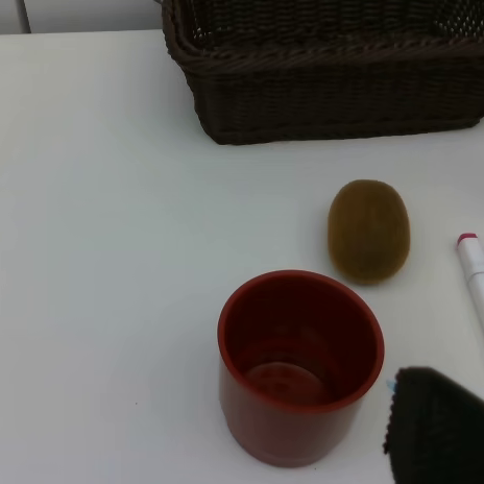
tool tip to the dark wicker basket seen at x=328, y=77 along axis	38.3 cm.
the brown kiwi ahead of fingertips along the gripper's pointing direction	30.2 cm.
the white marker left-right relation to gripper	Right.
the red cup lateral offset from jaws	Right 8.3 cm.
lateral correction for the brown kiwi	Right.
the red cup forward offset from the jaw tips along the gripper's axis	23.2 cm.
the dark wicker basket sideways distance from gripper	Right 12.0 cm.
